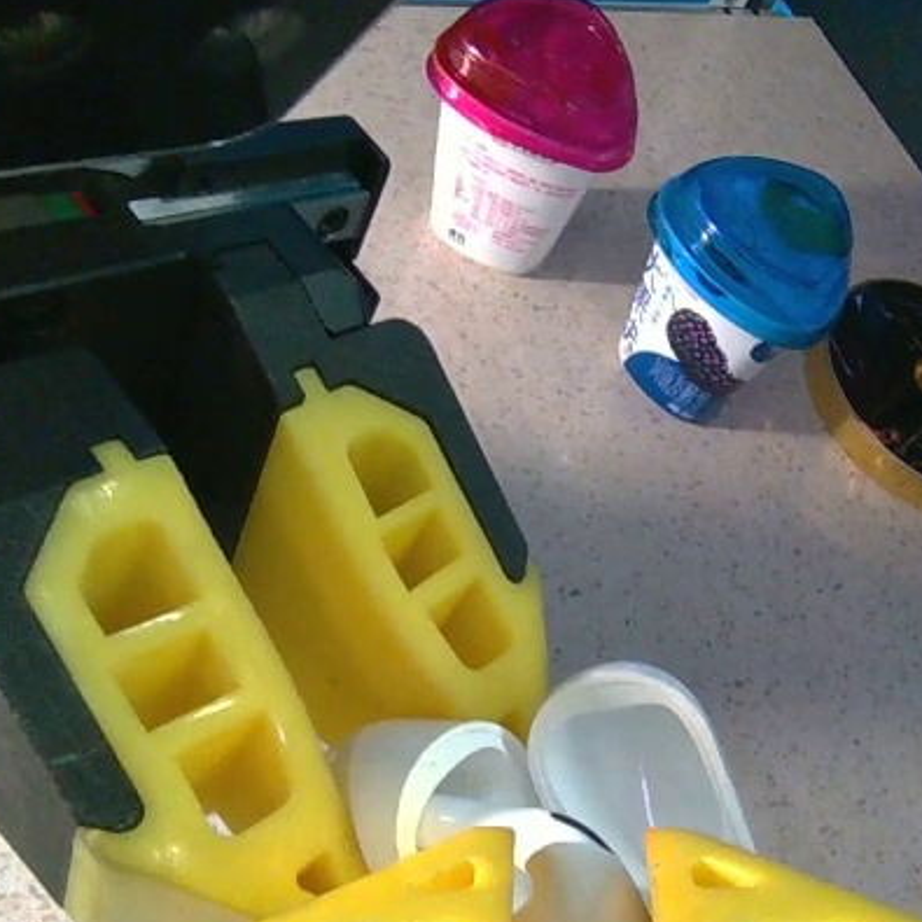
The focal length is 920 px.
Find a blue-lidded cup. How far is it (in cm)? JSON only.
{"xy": [736, 281], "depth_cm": 38.9}
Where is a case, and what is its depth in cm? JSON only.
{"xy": [432, 785], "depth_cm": 10.0}
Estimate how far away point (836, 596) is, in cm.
45.9
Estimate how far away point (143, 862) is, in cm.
8.7
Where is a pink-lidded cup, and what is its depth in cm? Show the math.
Pixel: (528, 131)
Edges: (437, 135), (637, 129)
Span in pixels = sqrt((637 - 437)^2 + (135 - 129)^2) = 200 px
True span: about 9.3 cm
Depth = focal length * true span / span in pixels = 920 * 9.3 / 200 = 42.8 cm
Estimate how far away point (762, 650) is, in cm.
42.9
